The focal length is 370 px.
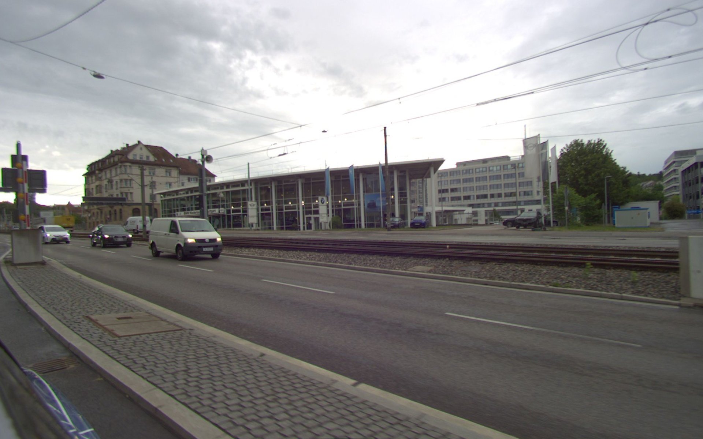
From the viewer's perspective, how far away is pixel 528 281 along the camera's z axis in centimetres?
970

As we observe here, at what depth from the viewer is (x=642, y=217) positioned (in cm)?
3810

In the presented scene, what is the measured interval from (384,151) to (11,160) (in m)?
31.1

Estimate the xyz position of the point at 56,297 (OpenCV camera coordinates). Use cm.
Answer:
(-611, 162, 771)

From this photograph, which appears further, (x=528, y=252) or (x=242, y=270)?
(x=528, y=252)

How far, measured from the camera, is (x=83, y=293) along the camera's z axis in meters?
8.25

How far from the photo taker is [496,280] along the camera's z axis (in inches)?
399

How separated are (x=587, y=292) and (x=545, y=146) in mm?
30215

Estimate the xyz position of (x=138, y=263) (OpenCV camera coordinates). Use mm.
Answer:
(-9605, 2025, 16894)

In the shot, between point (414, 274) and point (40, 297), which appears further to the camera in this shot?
point (414, 274)

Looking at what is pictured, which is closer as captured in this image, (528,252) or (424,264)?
(424,264)

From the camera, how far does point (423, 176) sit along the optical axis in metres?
62.7

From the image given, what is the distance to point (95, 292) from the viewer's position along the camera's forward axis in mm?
8414

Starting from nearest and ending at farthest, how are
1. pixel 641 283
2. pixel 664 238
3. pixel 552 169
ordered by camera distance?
pixel 641 283, pixel 664 238, pixel 552 169

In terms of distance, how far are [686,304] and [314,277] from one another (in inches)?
357

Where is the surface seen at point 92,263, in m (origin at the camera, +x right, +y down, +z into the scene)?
(-11.76, 2.05, 16.95)

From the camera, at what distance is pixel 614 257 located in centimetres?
1166

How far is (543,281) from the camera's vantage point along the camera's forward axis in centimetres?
959

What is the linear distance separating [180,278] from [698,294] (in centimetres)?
1368

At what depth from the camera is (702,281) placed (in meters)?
7.94

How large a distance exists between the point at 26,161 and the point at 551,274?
21791mm

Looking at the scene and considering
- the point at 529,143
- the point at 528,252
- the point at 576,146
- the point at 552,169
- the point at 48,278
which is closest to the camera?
the point at 48,278

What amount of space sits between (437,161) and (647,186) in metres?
43.6
